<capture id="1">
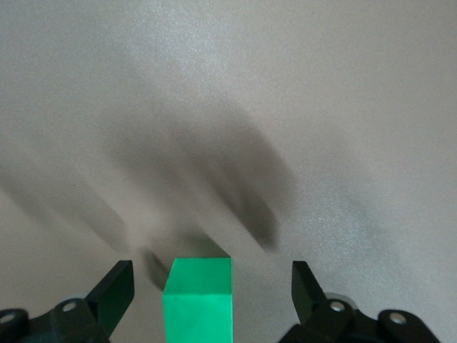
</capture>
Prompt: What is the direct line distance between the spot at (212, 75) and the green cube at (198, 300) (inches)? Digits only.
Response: 4

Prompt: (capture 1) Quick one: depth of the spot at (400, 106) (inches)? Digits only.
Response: 5

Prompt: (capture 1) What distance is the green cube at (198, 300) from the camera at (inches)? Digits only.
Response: 5

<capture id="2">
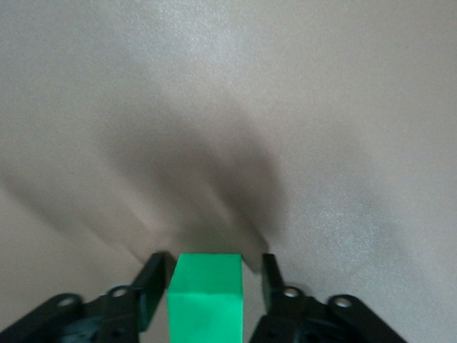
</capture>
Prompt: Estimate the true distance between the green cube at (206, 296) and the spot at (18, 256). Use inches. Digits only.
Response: 4

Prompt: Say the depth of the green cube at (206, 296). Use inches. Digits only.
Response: 5

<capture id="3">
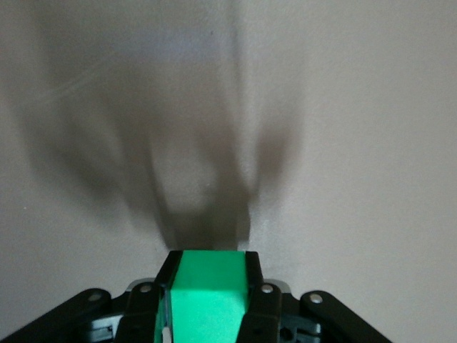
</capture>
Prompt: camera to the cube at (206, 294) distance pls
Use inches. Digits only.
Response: 5

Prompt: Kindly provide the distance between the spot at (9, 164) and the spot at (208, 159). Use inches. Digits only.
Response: 4

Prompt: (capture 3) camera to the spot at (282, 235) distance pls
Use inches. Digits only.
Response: 7

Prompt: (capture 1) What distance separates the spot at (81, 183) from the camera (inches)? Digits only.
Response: 6

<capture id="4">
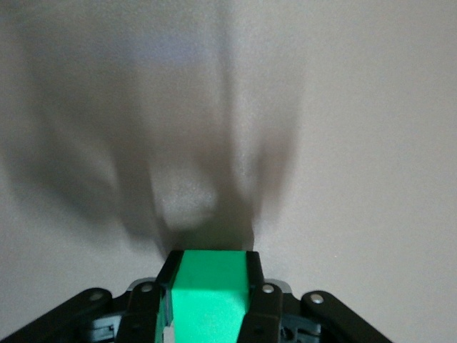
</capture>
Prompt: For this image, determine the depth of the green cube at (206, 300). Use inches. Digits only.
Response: 5

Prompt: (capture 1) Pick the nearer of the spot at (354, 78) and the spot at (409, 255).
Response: spot at (354, 78)

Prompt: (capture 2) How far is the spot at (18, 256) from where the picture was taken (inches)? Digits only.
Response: 6

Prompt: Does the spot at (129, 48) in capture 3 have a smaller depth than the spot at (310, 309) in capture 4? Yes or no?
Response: no

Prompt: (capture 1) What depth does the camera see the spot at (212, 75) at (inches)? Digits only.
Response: 5

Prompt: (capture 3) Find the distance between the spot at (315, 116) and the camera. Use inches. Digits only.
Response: 6

